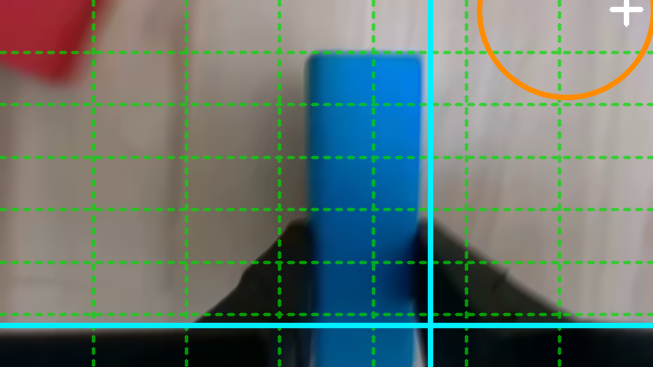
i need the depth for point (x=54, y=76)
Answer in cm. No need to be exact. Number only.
10

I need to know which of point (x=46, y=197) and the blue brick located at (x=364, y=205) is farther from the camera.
point (x=46, y=197)

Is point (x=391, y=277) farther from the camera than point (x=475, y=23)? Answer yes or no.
No.

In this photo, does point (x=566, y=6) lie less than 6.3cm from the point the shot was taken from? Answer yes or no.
No.

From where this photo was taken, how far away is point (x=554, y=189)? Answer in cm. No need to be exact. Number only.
13

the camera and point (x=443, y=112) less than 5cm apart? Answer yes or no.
No.

